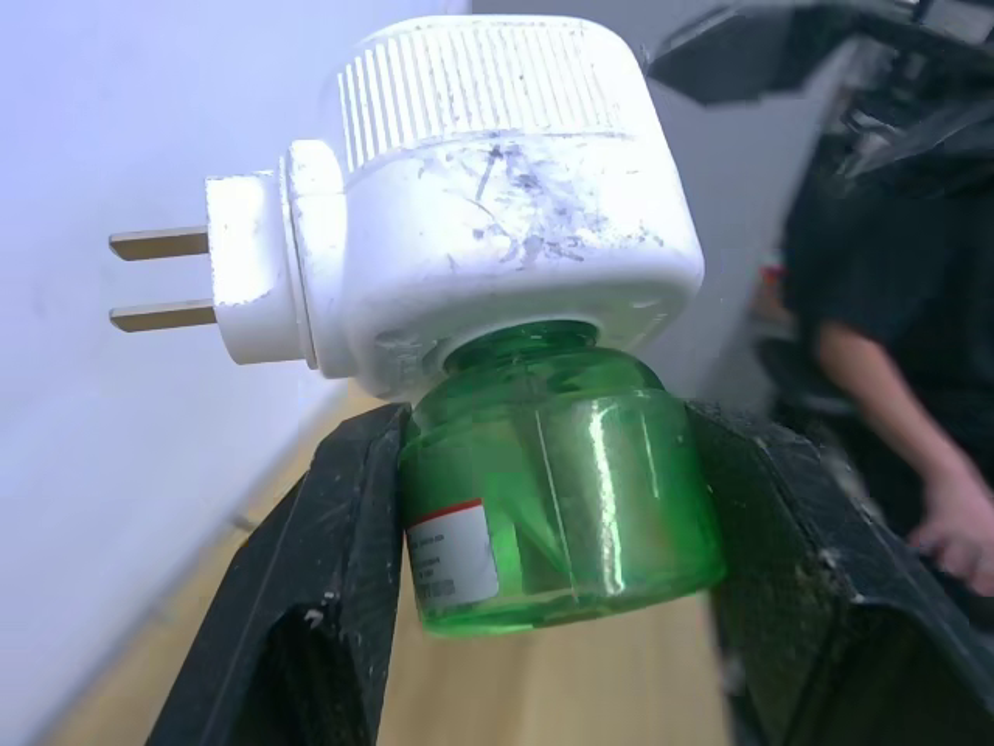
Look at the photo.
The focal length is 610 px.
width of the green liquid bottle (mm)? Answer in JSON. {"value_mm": 40}
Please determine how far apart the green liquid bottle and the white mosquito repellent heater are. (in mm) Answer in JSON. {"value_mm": 39}
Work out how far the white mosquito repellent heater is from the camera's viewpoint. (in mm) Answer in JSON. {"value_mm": 78}
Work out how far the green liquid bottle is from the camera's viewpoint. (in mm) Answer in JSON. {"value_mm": 74}
